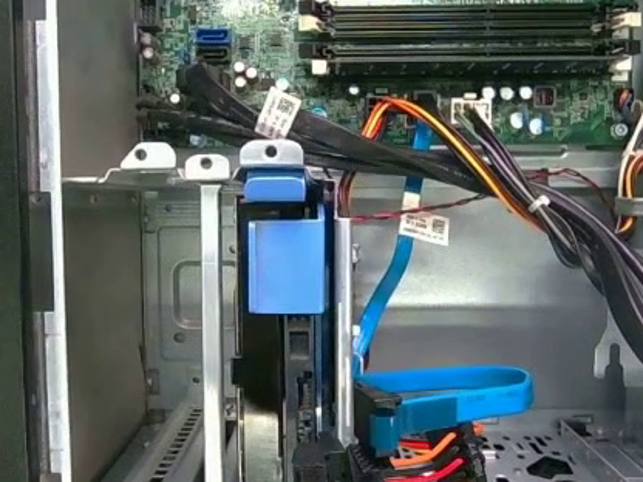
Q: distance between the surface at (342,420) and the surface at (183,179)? 8.5 cm
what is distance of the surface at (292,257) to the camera 17.1 cm
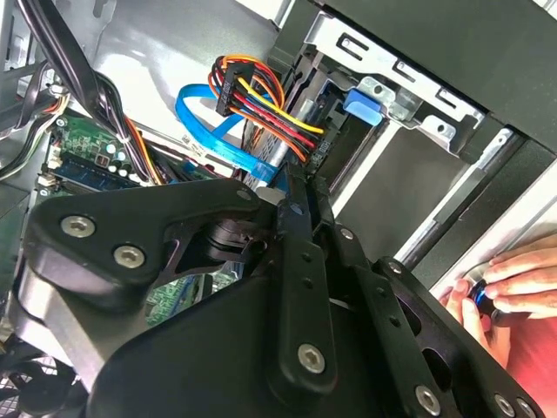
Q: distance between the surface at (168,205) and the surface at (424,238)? 13.4 cm
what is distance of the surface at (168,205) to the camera 9.2 cm
